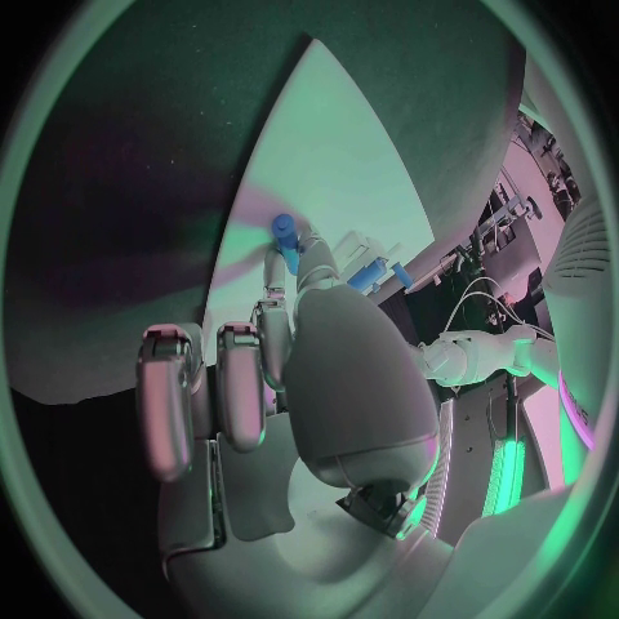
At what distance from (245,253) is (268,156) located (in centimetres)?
5.9

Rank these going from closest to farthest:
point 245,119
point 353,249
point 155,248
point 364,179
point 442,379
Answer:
1. point 245,119
2. point 155,248
3. point 364,179
4. point 353,249
5. point 442,379

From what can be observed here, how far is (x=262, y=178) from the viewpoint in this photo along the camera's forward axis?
0.07m

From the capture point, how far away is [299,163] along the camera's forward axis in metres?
0.08

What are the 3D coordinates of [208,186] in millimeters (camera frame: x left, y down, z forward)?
(46, -47, 67)

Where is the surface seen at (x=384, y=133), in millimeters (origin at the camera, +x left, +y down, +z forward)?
(-47, -83, 76)

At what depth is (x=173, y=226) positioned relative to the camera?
2.83 inches

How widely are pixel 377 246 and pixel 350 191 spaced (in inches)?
3.31

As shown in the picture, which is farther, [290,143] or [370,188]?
[370,188]

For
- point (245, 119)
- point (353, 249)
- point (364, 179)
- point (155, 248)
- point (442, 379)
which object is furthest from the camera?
point (442, 379)

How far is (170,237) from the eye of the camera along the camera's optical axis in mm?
76

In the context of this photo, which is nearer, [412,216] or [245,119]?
[245,119]

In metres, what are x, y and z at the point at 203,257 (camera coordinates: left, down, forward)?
(0.067, -0.027, 0.101)

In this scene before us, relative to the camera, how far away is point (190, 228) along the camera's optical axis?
0.261ft

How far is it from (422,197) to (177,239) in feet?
0.72

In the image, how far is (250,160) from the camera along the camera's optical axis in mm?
66

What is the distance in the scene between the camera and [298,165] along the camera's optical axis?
0.254ft

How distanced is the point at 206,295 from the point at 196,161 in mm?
98

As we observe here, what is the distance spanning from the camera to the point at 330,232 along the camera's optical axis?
0.454 ft

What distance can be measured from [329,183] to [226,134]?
0.06 m

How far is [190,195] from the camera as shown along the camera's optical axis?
6.5cm

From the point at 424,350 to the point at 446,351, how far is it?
5.3cm

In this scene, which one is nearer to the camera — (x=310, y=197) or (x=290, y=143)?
(x=290, y=143)
